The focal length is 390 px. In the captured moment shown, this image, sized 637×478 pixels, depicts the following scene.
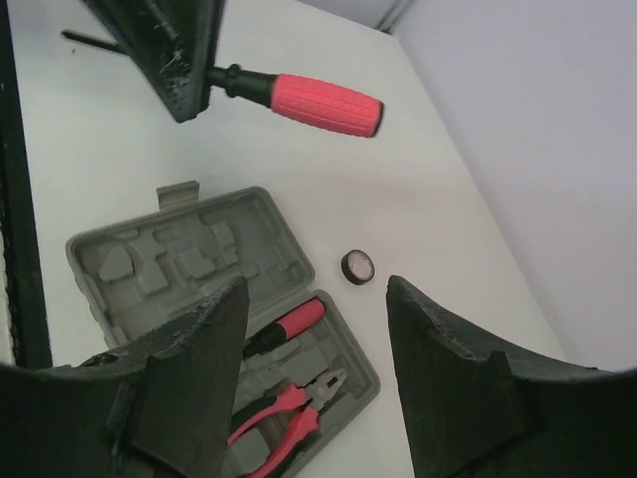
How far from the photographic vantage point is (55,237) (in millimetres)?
314

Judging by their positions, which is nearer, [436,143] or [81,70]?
[81,70]

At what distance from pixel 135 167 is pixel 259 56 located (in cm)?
28.6

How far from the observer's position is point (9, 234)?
0.298 m

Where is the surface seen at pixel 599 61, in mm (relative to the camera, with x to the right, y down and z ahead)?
(419, -267, 580)

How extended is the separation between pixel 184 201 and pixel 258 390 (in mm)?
184

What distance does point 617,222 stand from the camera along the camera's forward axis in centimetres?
58.1

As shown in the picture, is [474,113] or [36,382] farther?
[474,113]

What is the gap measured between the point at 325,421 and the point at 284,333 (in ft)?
0.282

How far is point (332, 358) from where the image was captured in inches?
15.38

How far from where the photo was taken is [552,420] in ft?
0.165

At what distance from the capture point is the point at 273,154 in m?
0.491

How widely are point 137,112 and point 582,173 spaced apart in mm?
643

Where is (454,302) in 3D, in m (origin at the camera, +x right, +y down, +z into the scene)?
(0.189, 0.090, 0.553)

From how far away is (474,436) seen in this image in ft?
0.223

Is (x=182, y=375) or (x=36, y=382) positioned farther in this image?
(x=182, y=375)

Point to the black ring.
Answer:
[358, 266]

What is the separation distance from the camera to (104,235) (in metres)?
0.319
